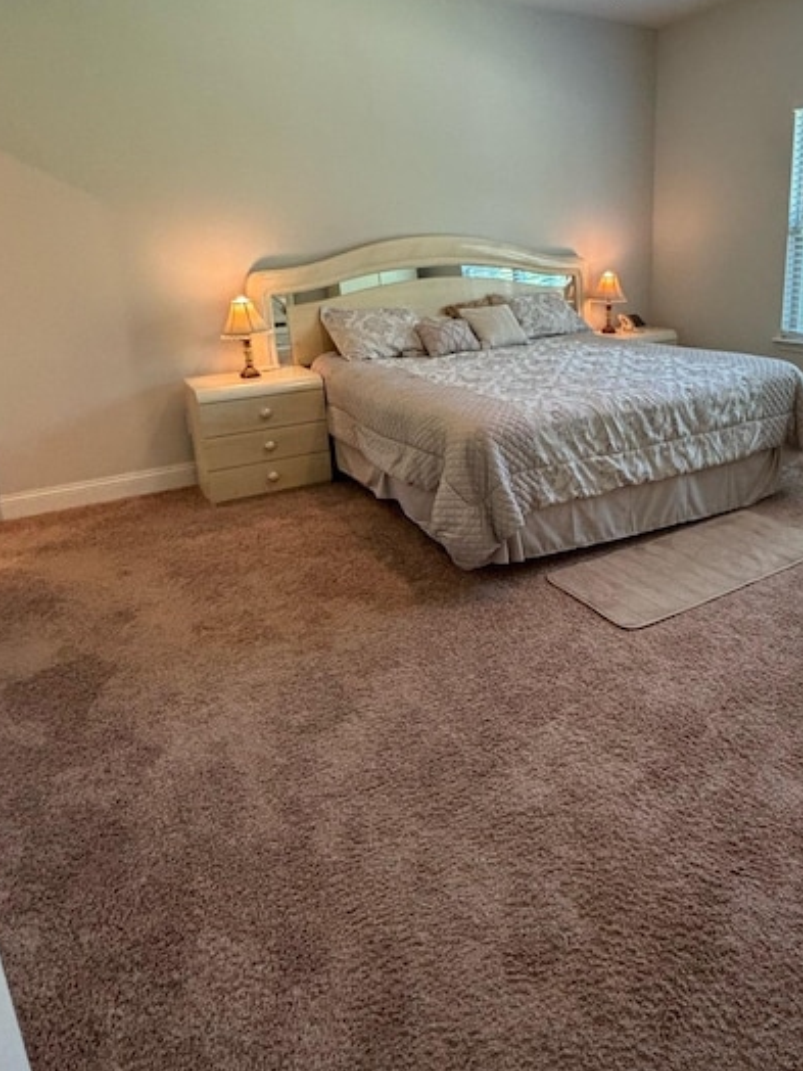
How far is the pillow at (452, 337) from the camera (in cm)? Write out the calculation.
Endpoints: (418, 337), (477, 337)
Real size ≈ 33.7 cm
Apparent size = 477 - 418 = 59 px
Focal length ≈ 720 px
Distance from the camera = focal length · real size / apparent size = 720 · 33.7 / 59 = 411.3 cm
